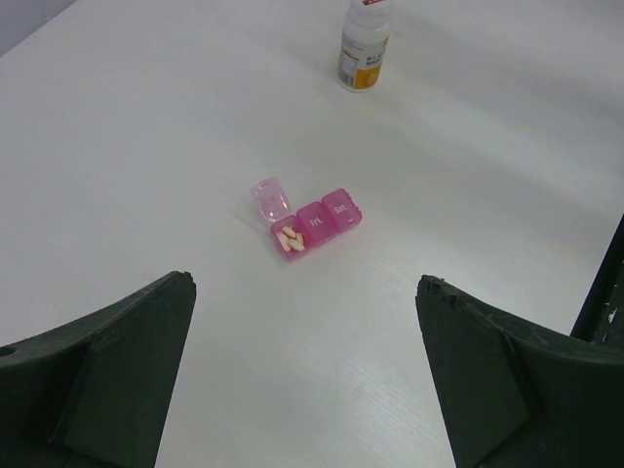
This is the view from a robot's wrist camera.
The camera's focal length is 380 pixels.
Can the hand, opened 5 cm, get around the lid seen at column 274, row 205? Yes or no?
Yes
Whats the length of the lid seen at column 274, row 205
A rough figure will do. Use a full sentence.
At full length, the lid seen at column 274, row 205 measures close to 4 cm.
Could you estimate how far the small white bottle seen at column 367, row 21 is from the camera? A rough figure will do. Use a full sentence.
The camera depth at the small white bottle seen at column 367, row 21 is 37 cm.
